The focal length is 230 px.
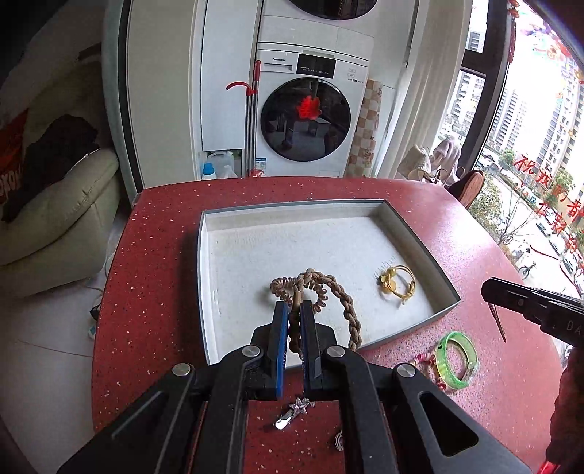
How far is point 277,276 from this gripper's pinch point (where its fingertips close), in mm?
132

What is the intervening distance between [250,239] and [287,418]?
221 millimetres

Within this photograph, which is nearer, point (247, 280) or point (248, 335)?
point (248, 335)

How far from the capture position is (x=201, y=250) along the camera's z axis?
0.240 meters

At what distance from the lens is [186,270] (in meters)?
0.256

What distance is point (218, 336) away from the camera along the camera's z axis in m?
0.201

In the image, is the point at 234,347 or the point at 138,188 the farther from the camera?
the point at 138,188

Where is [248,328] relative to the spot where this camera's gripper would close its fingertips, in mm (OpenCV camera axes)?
(-45, 45, 82)

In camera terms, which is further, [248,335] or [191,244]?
[191,244]

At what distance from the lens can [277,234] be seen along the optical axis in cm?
31.0

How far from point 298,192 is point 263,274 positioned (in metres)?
0.197

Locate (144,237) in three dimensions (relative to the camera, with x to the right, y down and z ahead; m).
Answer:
(-0.223, -0.018, 0.283)

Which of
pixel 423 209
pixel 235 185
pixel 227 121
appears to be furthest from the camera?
pixel 227 121

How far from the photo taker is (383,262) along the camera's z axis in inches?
11.68

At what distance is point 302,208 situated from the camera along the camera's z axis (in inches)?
12.60

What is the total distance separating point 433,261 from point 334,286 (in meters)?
0.214

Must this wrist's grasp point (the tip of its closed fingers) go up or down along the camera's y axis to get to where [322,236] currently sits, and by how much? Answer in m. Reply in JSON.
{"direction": "up", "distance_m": 0.052}

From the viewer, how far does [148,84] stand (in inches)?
20.43

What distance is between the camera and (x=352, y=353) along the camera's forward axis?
0.257 ft

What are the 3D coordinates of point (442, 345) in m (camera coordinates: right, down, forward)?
(0.167, 0.109, 0.197)

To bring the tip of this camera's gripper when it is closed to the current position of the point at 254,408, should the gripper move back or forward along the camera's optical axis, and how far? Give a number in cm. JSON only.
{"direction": "forward", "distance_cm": 3.0}

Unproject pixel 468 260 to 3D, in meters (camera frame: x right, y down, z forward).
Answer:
(0.328, 0.022, 0.332)

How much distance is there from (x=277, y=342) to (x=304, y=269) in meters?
0.189

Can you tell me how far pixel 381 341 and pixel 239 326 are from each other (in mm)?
140

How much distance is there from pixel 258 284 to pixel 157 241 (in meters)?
0.168

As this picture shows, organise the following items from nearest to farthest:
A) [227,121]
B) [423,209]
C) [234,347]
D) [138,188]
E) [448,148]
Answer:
[234,347]
[423,209]
[448,148]
[138,188]
[227,121]

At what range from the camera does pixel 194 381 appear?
0.206 ft
